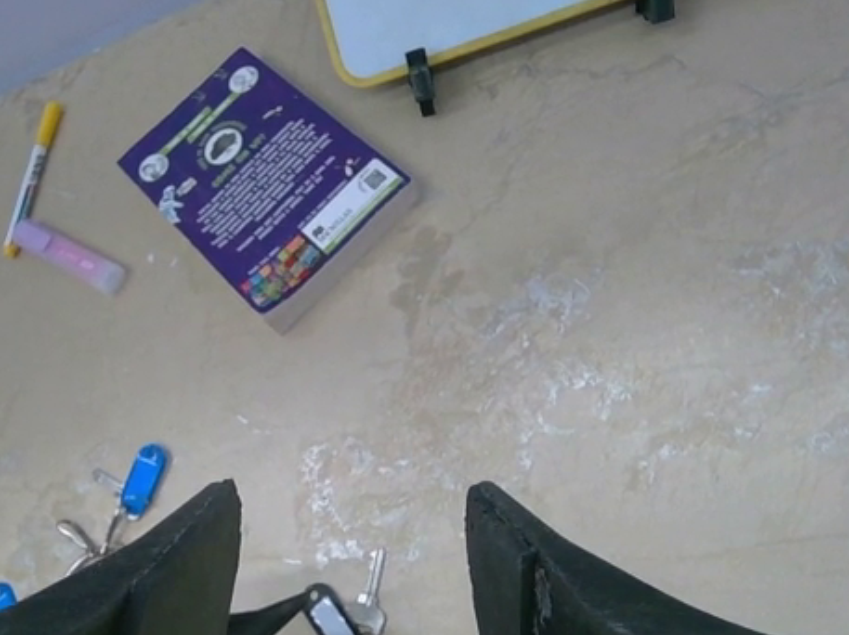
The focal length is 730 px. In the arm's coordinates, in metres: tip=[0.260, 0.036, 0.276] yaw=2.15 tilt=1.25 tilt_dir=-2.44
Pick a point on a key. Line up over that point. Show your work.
Key: pixel (365, 611)
Going straight down, the gripper lands at: (529, 606)
Error right in the picture ~ -0.091 m
Error up in the picture ~ 0.001 m
Picture right, in the arm's axes = (cos(yaw), sin(yaw)) = (cos(2.15), sin(2.15)) = (-0.547, 0.837)
Picture up, in the arm's axes = (-sin(yaw), cos(yaw)) = (-0.837, -0.547)
Move = error right * picture right + error up * picture up = -0.091 * (-0.547, 0.837) + 0.001 * (-0.837, -0.547) = (0.049, -0.077) m
Target = tip + move = (0.260, 0.036) + (0.049, -0.077) = (0.309, -0.041) m
Distance to move = sqrt(0.049**2 + (-0.077)**2) = 0.091 m
Already lined up (within 0.02 m)? 0.091 >= 0.02, so no
